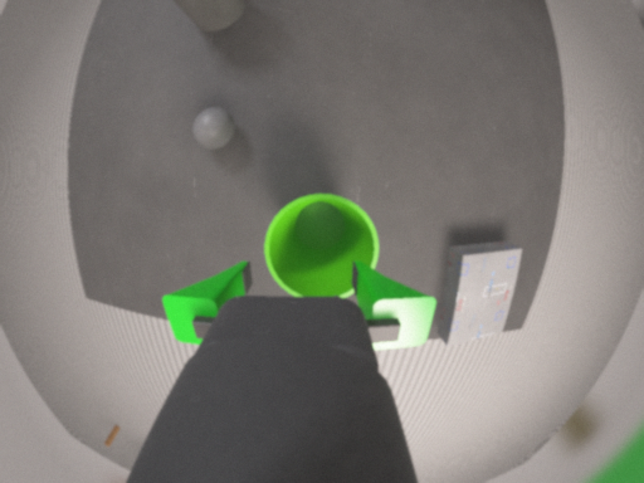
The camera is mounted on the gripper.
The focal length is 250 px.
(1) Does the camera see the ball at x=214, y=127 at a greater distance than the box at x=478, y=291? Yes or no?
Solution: No.
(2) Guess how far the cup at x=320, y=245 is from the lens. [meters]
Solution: 0.270 m.
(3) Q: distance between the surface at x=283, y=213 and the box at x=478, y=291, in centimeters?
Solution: 24.7 cm.
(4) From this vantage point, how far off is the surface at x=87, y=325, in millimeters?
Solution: 1093 mm.
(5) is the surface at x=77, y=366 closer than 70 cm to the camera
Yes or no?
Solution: No.
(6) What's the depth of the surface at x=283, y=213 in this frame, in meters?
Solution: 0.171 m.
